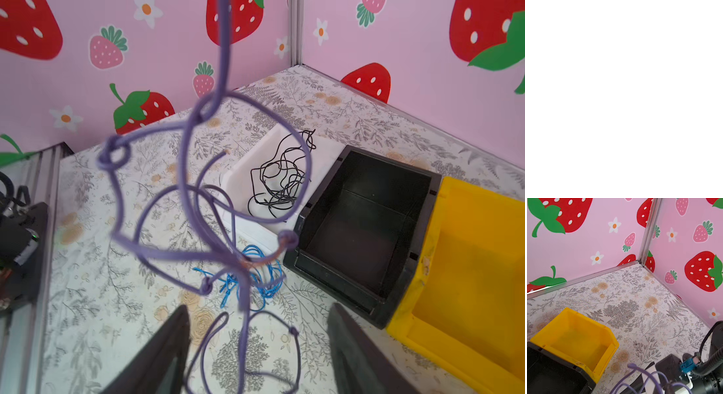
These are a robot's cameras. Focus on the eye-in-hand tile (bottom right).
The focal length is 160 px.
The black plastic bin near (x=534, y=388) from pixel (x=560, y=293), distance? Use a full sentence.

The black plastic bin near (x=534, y=388) and pixel (x=560, y=293) are 30.1 centimeters apart.

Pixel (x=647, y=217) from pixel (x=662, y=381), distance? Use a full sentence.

Pixel (x=647, y=217) and pixel (x=662, y=381) are 74.2 centimeters apart.

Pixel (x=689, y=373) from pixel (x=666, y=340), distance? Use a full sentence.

Pixel (x=689, y=373) and pixel (x=666, y=340) are 40.2 centimeters apart.

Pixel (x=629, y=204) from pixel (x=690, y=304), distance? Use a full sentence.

Pixel (x=629, y=204) and pixel (x=690, y=304) are 50.7 centimeters apart.

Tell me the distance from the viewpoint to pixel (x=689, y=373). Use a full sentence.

The estimated depth of pixel (x=689, y=373) from the camera is 18.5 centimeters.

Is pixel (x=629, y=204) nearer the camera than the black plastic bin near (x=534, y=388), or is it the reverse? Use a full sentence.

For pixel (x=629, y=204) versus the black plastic bin near (x=534, y=388), closer to the camera is the black plastic bin near (x=534, y=388).

